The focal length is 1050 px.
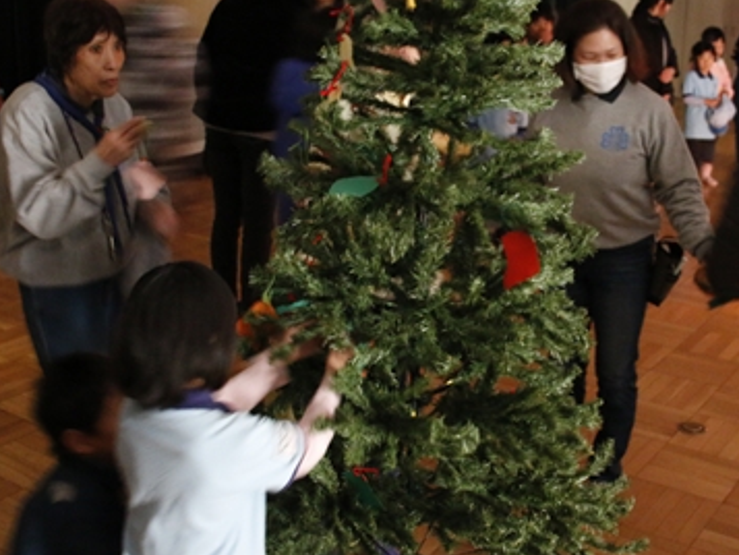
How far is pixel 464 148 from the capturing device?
1.68 metres

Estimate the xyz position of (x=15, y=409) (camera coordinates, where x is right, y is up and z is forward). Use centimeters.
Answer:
(-120, -44, 371)

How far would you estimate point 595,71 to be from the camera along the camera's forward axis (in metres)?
2.52

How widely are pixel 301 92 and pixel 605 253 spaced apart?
3.65 ft

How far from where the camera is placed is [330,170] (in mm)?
1714

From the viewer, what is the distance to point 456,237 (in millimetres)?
1703

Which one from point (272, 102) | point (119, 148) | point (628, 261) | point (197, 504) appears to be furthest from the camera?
point (272, 102)

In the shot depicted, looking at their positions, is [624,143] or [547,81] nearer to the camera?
[547,81]

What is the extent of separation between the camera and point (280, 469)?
4.89ft

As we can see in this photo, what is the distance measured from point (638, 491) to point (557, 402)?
1.54 m

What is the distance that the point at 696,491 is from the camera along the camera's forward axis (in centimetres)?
313

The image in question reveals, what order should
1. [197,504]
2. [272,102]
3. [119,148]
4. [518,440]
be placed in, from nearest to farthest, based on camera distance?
[197,504]
[518,440]
[119,148]
[272,102]

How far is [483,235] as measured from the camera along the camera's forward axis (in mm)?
1667

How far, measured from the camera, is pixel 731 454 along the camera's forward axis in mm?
3363

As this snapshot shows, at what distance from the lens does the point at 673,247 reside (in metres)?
2.61

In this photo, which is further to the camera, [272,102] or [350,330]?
[272,102]

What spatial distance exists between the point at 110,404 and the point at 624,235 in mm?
1448

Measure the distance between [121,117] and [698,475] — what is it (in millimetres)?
2029

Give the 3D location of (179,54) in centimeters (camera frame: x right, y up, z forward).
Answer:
(-51, 60, 285)

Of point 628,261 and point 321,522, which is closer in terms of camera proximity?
point 321,522

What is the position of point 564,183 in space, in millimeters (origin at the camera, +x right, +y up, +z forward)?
(494, 239, 2633)

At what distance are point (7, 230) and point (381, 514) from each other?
1.08 metres

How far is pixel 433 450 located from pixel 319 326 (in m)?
0.26
